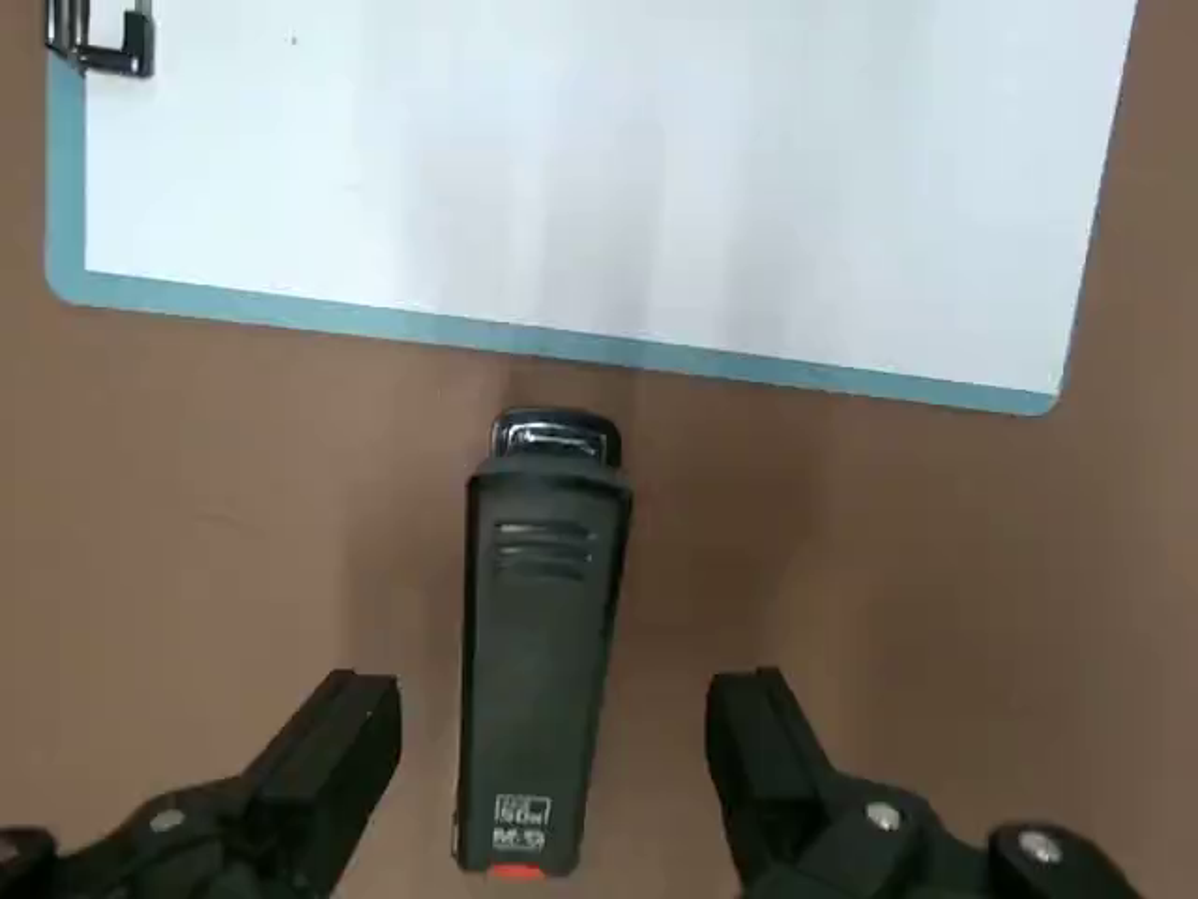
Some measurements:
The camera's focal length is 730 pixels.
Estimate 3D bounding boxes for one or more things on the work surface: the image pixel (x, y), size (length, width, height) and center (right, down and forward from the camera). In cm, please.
black stapler: [549, 506], [11.7, 3.5, 7.5], [-1.7, 5.0, 19.1] cm

